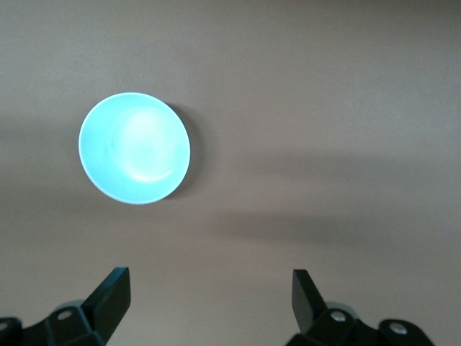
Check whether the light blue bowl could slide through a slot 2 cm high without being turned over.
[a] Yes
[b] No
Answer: b
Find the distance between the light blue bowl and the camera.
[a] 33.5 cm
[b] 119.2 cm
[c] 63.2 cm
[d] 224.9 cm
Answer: a
